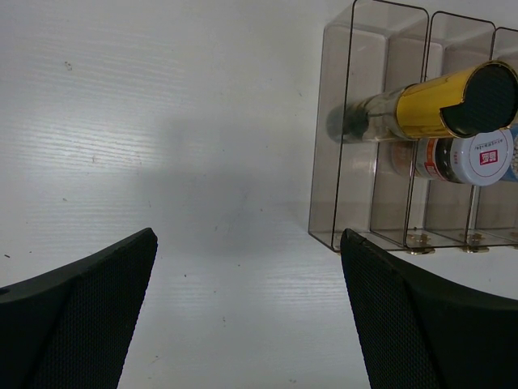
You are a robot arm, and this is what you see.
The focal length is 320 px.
Which way is the tray at 356,190 from the gripper, left or right? Use a full sentence. Relative to my fingers, the tray at 356,190 is on my right.
Does the amber bottle at 421,109 lie closer than 30 cm to the tips of the claw? Yes.
What's the along-axis gap between the gripper tips and the tray at 356,190? Use a full sentence. The fingertips would draw even with the tray at 356,190 after a forward move of 15.6 cm.
